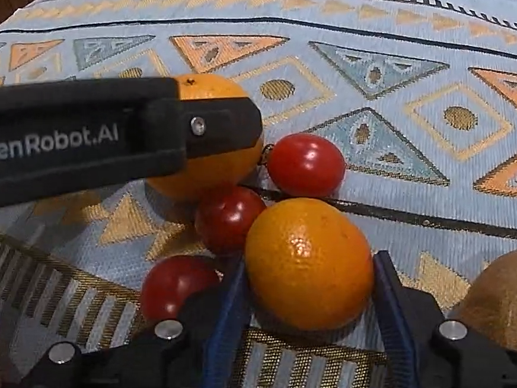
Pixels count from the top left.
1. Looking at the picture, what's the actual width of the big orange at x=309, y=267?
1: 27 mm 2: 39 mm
2
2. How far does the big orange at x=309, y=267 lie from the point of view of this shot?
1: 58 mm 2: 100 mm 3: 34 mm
2
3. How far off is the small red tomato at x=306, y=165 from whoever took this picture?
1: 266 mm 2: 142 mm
2
